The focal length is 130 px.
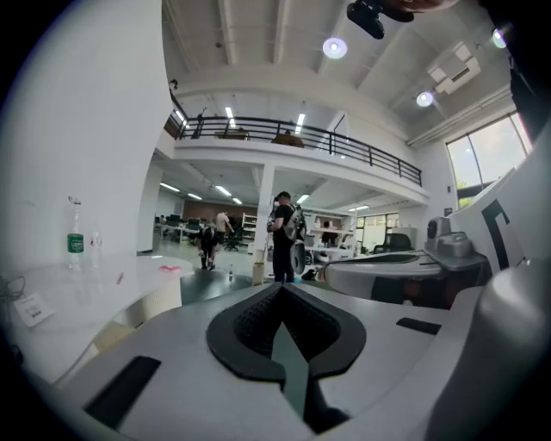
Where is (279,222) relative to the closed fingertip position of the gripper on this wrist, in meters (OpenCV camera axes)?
(-0.005, -0.019, 1.550)

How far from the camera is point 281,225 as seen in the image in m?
1.67

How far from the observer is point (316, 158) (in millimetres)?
2528

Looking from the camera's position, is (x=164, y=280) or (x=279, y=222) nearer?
(x=164, y=280)

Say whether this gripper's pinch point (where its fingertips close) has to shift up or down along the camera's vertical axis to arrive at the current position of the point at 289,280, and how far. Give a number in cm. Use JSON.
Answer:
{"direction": "down", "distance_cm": 80.7}

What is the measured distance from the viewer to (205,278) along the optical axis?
81.92 inches

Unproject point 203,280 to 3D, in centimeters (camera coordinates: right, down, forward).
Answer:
(-133.9, 107.3, 200.8)

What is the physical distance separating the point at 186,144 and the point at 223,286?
10.094ft

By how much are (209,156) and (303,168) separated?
2025 mm

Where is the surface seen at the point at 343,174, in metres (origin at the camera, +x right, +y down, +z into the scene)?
(1.428, -1.021, 2.669)

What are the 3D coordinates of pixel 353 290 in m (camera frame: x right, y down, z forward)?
(0.065, 0.062, 0.097)

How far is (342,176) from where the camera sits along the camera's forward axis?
266.8 cm

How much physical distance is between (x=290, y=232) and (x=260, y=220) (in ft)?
3.19

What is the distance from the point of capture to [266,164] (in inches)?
99.48

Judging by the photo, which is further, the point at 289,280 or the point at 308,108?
the point at 308,108

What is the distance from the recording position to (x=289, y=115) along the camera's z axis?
4.21 meters

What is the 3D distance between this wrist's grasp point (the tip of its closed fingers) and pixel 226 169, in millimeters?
4028

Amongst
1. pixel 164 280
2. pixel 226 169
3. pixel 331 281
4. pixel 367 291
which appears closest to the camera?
pixel 367 291

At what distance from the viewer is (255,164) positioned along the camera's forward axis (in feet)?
8.40

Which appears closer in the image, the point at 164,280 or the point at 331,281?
the point at 331,281

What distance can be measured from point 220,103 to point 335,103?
4099mm

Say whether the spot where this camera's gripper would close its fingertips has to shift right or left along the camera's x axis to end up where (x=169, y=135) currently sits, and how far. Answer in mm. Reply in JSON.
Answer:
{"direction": "left", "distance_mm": 2389}

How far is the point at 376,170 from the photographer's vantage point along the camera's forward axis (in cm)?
270.8

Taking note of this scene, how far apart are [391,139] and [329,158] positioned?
3469 mm

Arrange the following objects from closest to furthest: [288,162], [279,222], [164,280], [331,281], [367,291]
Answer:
1. [367,291]
2. [331,281]
3. [164,280]
4. [279,222]
5. [288,162]

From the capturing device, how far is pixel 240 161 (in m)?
2.50

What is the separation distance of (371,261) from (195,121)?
14.888 feet
